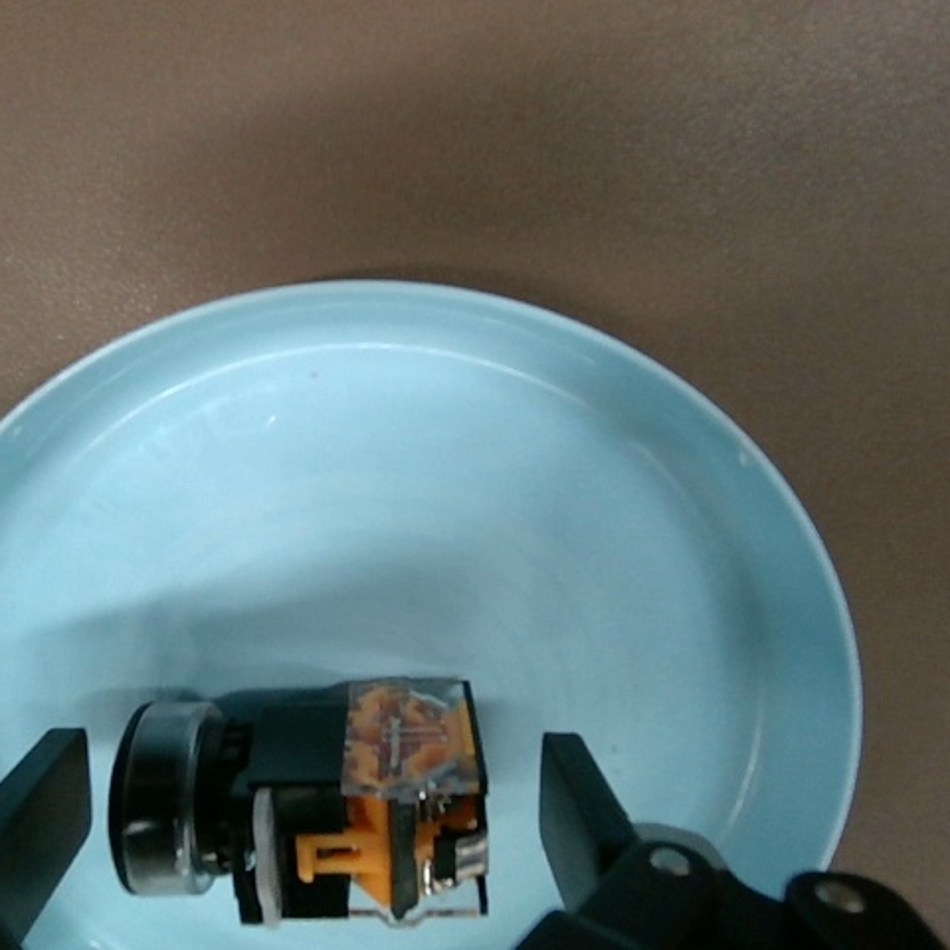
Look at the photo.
Relative to where the jaws point in the wrist view, the pale blue plate at column 377, row 456 is 6.9 cm up.
From the viewpoint of this photo, the orange switch at column 357, row 804 is 13.1 cm away.
Measured sideways from the fingers, the position of the orange switch at column 357, row 804 is 0.9 cm to the right.
